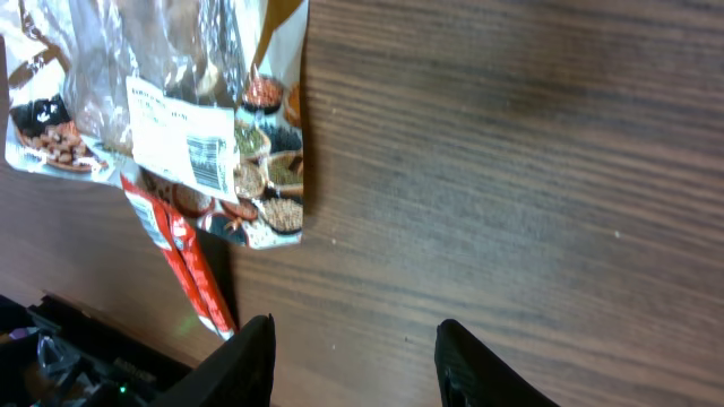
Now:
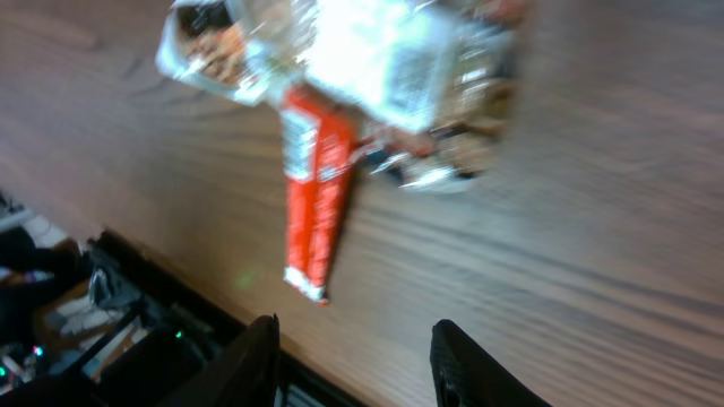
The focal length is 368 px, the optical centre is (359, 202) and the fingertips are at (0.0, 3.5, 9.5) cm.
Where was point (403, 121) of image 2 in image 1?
[221, 194]
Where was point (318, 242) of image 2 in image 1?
[204, 296]
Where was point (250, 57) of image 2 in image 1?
[91, 146]
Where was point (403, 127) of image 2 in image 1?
[223, 198]
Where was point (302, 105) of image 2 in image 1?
[136, 189]
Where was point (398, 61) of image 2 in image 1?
[195, 146]
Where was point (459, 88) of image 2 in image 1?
[254, 163]
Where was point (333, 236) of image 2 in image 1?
[212, 290]
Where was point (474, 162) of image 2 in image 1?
[293, 219]
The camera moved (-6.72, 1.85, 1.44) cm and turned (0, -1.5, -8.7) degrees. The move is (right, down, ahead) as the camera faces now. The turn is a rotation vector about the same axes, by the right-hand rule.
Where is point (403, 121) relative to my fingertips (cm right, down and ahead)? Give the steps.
In image 1: (221, 194)
Lens distortion: small
Without the rotation = (221, 194) rotated by (0, 1.5, 8.7) degrees = (235, 174)
Disparity in x = 235 - 403 = -168 px
Pixels from centre = 235 - 359 = -124 px
Depth = (focal length * move right - pixels from centre * move ahead) / disparity = (368 * (-6.72) - (-124) * 1.44) / (-168) = (-2472.96 - (-178.56)) / (-168) = -2294.4 / (-168) = 13.7 cm
Right of the camera = (x - centre x) * depth / focal length = (403 - 359) * 13.7 / 368 = 1.6 cm
Down from the camera = (y - centre y) * depth / focal length = (121 - 202) * 13.7 / 368 = -3.0 cm
Offset = (right, down, depth) - fingertips = (1.6, -3.0, 13.7) - (0.0, 3.5, 9.5) = (1.6, -6.5, 4.2) cm
Between the fingers? no
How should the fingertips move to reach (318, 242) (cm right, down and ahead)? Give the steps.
In image 1: (204, 296)
Lens distortion: small
Without the rotation = (204, 296) rotated by (0, 1.5, 8.7) degrees = (203, 271)
Disparity in x = 203 - 318 = -115 px
Pixels from centre = 203 - 359 = -156 px
Depth = (focal length * move right - pixels from centre * move ahead) / disparity = (368 * (-6.72) - (-156) * 1.44) / (-115) = (-2472.96 - (-224.64)) / (-115) = -2248.32 / (-115) = 19.6 cm
Right of the camera = (x - centre x) * depth / focal length = (318 - 359) * 19.6 / 368 = -2.2 cm
Down from the camera = (y - centre y) * depth / focal length = (242 - 202) * 19.6 / 368 = 2.1 cm
Offset = (right, down, depth) - fingertips = (-2.2, 2.1, 19.6) - (0.0, 3.5, 9.5) = (-2.2, -1.4, 10.1) cm
Between the fingers? no
